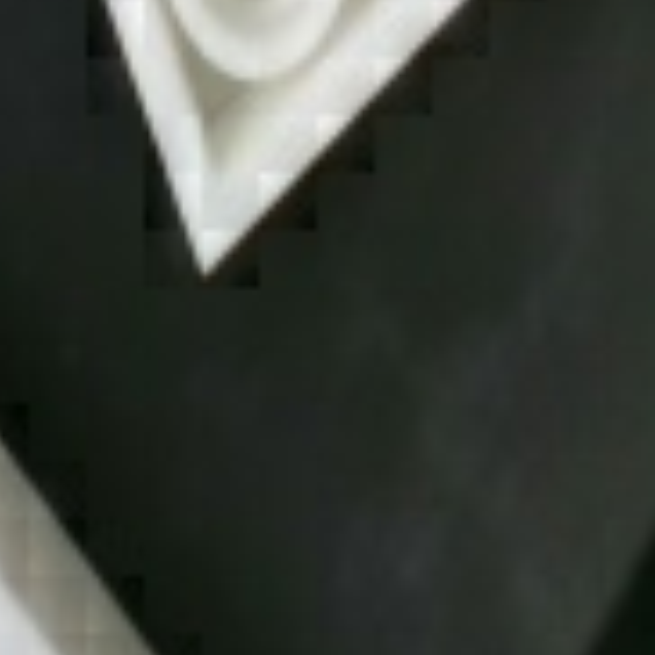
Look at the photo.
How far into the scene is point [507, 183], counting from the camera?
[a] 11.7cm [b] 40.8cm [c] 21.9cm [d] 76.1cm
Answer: [c] 21.9cm
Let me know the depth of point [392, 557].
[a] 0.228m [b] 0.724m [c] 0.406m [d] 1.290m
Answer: [a] 0.228m
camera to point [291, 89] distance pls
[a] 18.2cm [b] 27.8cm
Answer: [a] 18.2cm
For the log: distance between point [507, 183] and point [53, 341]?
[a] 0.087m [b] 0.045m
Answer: [a] 0.087m
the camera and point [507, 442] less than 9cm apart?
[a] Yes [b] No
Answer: [b] No
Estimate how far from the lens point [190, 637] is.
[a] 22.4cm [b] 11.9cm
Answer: [a] 22.4cm
